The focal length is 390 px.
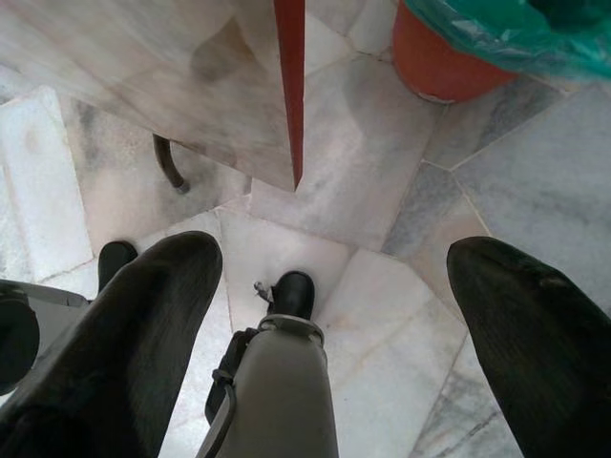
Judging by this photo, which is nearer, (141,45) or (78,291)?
(141,45)

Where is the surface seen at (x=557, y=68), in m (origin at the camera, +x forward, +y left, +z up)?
(0.353, -0.235, 0.147)

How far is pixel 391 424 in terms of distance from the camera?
2.077ft

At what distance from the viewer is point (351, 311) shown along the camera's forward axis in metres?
0.63

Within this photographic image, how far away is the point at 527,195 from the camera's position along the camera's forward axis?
607mm

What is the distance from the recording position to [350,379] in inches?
24.91

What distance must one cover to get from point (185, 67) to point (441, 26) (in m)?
0.31

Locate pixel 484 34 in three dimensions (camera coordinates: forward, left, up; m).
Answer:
(0.352, -0.167, 0.177)

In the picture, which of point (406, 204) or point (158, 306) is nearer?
point (158, 306)

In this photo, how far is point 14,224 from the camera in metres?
0.65

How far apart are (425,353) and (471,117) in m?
0.39

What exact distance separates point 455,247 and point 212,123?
0.18 metres

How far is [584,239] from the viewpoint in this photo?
60.7 centimetres

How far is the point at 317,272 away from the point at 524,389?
559 millimetres

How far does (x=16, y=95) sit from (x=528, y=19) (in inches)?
29.44

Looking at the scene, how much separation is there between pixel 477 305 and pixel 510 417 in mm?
23

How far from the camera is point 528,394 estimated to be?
0.229 feet

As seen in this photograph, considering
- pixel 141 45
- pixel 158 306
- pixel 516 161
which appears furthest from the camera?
pixel 516 161

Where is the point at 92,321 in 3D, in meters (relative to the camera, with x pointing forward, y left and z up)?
(0.062, 0.034, -0.015)

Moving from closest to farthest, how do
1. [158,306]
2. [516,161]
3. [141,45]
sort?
1. [158,306]
2. [141,45]
3. [516,161]

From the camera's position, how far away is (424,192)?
615mm

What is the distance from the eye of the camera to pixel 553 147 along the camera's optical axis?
604 mm
